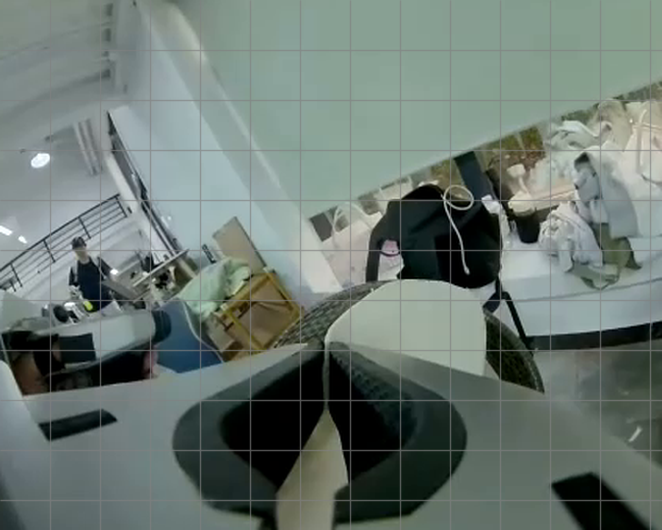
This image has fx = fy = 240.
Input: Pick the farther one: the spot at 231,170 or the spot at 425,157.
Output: the spot at 231,170
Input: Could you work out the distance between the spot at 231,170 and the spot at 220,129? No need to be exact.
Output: approximately 233 mm
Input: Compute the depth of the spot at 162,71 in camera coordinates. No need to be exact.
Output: approximately 969 mm
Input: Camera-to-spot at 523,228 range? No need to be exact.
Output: approximately 659 mm
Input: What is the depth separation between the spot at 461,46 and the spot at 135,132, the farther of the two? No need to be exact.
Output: approximately 1355 mm
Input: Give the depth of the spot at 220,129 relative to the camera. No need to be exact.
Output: approximately 1064 mm
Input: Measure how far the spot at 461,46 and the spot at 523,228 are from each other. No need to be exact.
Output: approximately 601 mm
